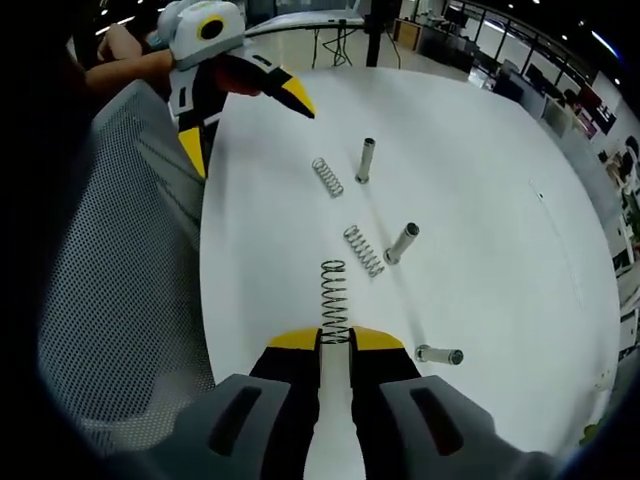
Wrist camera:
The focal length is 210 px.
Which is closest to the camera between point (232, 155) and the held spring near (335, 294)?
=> the held spring near (335, 294)
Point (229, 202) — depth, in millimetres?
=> about 229 mm
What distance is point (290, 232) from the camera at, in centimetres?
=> about 21.0 cm
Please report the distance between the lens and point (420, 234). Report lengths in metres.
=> about 0.211 m
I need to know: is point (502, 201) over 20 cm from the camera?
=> yes
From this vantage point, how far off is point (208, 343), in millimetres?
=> about 157 mm
